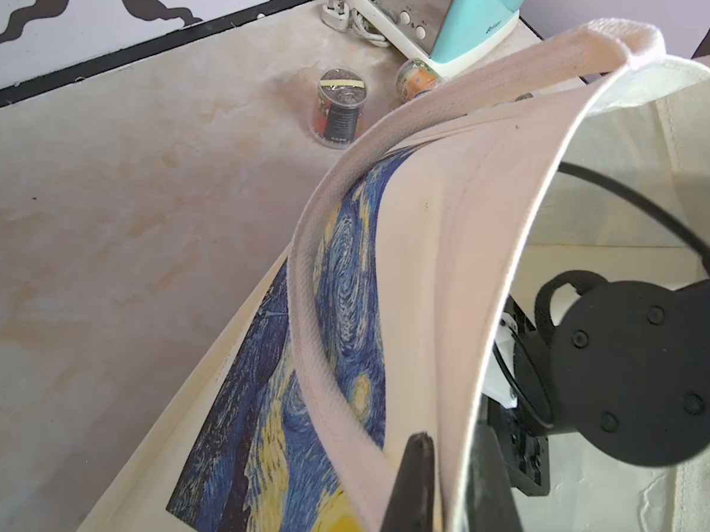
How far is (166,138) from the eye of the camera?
1.466 ft

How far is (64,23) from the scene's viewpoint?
44.8 centimetres

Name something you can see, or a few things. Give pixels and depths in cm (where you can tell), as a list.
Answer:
- strap handle [305, 297]
- upright jar [341, 107]: 44.0 cm

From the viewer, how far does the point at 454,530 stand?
0.229 feet

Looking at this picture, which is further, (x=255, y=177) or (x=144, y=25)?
(x=144, y=25)

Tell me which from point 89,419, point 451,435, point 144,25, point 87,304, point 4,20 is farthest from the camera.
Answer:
point 144,25

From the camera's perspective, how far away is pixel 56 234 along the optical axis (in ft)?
1.299

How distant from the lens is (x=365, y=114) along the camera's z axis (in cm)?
50.4

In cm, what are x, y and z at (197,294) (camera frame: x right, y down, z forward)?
(-13.4, 2.1, 39.6)

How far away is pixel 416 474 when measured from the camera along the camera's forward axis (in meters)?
0.079

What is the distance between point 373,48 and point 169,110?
0.889 feet

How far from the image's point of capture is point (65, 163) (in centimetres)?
42.0

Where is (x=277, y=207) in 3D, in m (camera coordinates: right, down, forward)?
(-0.076, -0.060, 0.439)

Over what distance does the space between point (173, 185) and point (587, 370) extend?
1.327 ft

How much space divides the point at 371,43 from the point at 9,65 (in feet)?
1.250

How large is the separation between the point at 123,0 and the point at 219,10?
0.112 metres

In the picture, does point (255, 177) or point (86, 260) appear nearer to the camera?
point (86, 260)

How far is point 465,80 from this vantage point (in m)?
0.128
